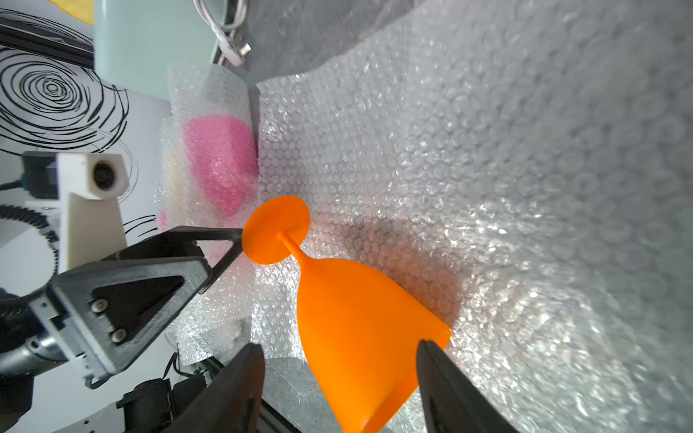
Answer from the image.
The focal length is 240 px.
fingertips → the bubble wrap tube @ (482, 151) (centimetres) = 12.9
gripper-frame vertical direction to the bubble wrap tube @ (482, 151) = up
